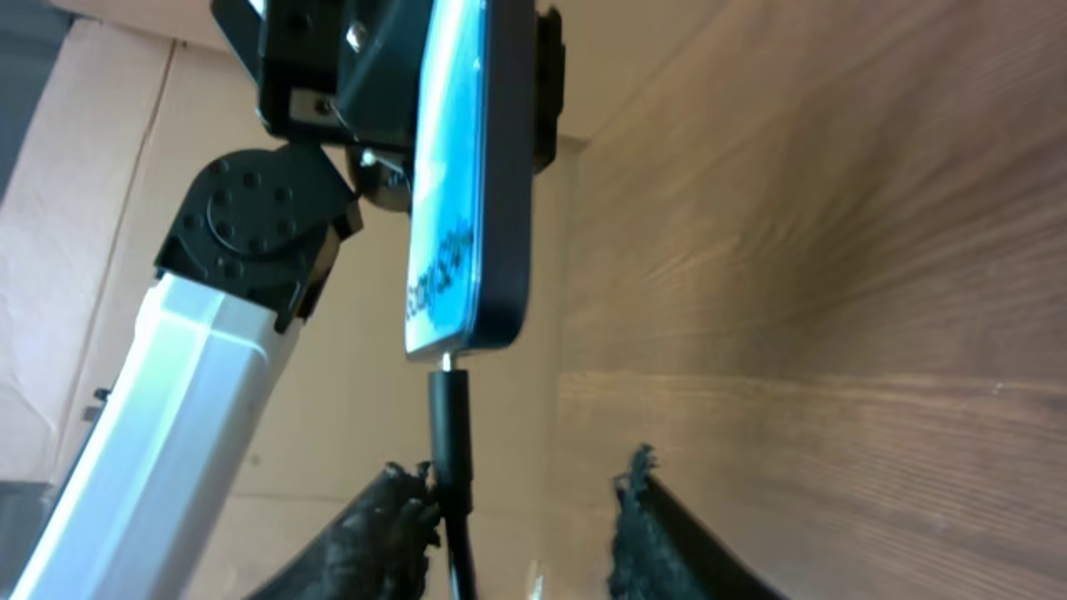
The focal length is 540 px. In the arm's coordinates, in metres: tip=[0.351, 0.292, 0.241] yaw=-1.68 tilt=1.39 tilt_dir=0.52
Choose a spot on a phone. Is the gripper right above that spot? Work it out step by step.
Phone: at (472, 190)
Spot straight below the gripper: (527, 496)
Offset right in the picture ≈ 0.043 m (measured in the arm's xy plane; from this camera angle, the point appears left of the landing spot)
Offset up in the picture ≈ 0.030 m
Picture right, in the arm's axes = (cos(yaw), sin(yaw)) = (cos(-1.68), sin(-1.68)) = (-0.109, -0.994)
Picture up, in the arm's axes = (-sin(yaw), cos(yaw)) = (0.994, -0.109)
Move = offset right · picture right + offset up · picture up = 0.043 · (-0.109, -0.994) + 0.030 · (0.994, -0.109) = (0.025, -0.046) m
Target = tip + move = (0.351, 0.292) + (0.025, -0.046) = (0.376, 0.246) m
Length of the move = √(0.025² + (-0.046)²) = 0.052 m
Lined up (within 0.02 m)? 0.052 ≥ 0.02, so no
